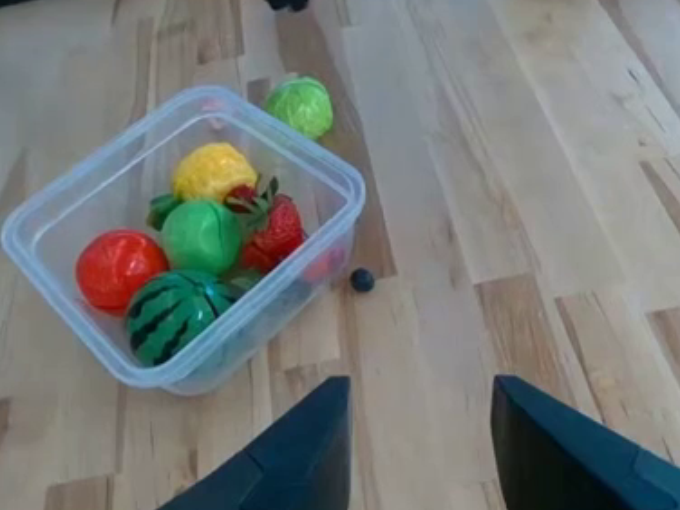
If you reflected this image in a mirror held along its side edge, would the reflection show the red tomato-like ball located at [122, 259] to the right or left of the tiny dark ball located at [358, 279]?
Right.

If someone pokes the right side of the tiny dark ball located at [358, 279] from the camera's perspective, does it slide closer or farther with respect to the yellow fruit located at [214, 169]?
Closer.

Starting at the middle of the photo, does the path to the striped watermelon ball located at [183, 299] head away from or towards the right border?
Away from.

